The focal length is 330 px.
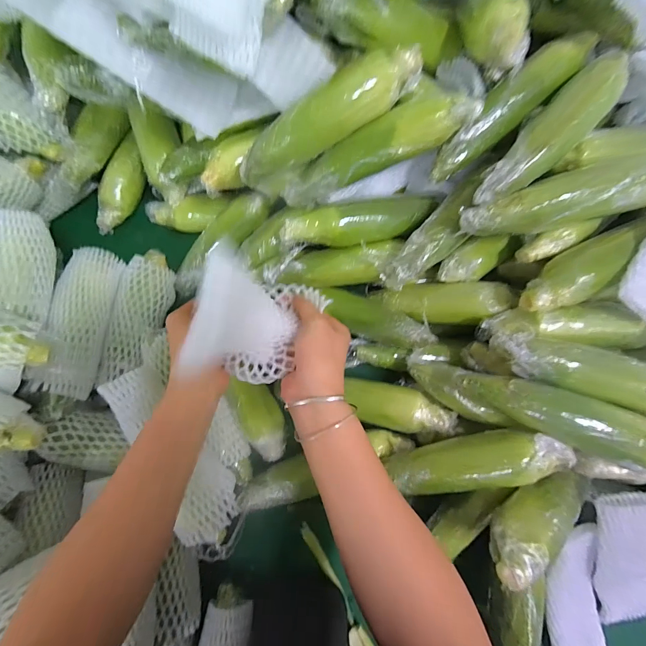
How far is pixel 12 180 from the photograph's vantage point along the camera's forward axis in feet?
1.555

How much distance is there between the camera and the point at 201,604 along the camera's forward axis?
0.412 metres

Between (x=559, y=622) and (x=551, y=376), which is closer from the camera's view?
(x=551, y=376)

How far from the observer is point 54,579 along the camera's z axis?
0.728 ft

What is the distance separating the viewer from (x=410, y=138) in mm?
373

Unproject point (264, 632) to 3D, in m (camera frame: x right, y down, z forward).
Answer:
(-0.073, 0.387, 0.416)

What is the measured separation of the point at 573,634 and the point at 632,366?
0.343 m

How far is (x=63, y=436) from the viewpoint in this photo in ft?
1.304

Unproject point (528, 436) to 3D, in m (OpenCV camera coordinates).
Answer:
(0.226, 0.125, 0.364)

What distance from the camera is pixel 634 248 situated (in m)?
0.365

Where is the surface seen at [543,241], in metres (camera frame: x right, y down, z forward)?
(0.267, -0.098, 0.398)

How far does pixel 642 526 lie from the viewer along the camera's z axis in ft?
1.163

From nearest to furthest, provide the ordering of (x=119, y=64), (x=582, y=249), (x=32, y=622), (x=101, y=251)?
(x=32, y=622) → (x=119, y=64) → (x=582, y=249) → (x=101, y=251)

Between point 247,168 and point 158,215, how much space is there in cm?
24.3

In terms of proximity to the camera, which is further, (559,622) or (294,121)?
(559,622)

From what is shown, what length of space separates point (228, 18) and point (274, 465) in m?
0.466

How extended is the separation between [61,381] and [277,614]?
394mm

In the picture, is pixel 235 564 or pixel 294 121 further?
pixel 235 564

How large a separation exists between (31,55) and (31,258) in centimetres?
24.3

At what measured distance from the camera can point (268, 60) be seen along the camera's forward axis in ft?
1.089

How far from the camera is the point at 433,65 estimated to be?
403 millimetres

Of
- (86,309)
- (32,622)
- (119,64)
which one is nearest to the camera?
(32,622)

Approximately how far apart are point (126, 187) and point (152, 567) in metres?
0.539
